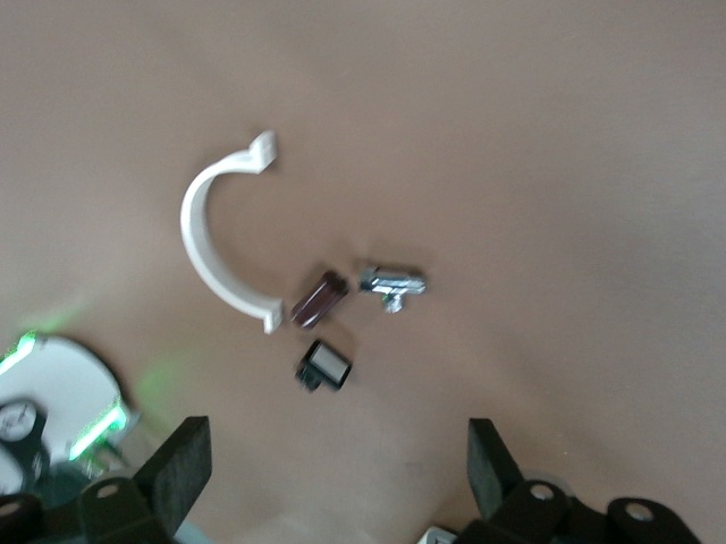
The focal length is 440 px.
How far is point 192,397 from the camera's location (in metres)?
0.60

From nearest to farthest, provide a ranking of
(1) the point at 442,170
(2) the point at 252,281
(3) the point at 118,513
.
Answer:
(3) the point at 118,513 < (1) the point at 442,170 < (2) the point at 252,281

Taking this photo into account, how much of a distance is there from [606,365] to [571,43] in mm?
270

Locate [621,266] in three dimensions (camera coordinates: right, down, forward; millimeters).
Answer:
(202, -8, 347)

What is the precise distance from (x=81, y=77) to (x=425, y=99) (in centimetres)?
31.8

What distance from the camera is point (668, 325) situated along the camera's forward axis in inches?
14.18

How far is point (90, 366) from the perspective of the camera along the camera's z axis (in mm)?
593

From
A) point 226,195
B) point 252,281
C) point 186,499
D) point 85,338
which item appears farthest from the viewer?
point 85,338

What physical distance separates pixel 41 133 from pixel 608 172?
0.53m

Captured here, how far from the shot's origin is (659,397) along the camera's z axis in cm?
39.6

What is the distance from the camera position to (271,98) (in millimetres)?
359

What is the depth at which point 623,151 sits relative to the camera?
0.31 metres

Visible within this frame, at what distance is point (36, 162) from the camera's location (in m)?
0.47

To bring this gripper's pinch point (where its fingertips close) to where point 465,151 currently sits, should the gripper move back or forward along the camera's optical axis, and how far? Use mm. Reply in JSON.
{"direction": "forward", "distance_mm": 172}

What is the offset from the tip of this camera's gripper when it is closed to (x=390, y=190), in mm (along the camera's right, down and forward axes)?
(31, -134, 205)

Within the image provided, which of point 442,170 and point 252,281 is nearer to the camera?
point 442,170

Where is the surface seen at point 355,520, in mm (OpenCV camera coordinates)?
(-16, 356, 637)

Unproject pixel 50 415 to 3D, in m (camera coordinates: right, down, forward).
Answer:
(-0.397, 0.174, 0.548)

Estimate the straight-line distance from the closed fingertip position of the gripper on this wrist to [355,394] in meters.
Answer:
0.35

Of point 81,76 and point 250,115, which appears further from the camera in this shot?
point 81,76

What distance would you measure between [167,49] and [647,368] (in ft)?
1.62

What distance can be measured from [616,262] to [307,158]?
0.27 m

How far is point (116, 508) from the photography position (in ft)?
0.33

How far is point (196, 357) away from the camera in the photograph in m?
0.55

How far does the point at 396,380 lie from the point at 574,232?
9.31 inches

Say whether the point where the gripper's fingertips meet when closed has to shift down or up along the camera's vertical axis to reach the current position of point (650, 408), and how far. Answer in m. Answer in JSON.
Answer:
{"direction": "down", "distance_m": 0.060}

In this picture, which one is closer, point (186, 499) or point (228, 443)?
point (186, 499)
